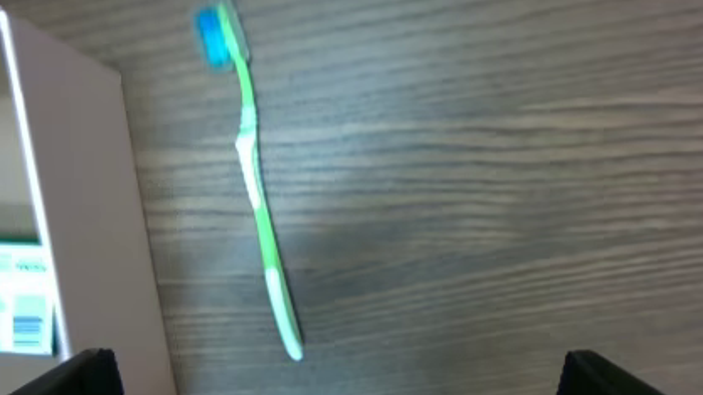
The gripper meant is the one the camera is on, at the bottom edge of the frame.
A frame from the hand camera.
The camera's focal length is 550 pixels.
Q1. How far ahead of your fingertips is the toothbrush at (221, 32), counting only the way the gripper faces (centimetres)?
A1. 21.9 centimetres more.

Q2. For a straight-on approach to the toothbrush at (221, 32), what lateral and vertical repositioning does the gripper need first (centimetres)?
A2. About 5.8 centimetres left and 2.4 centimetres up.

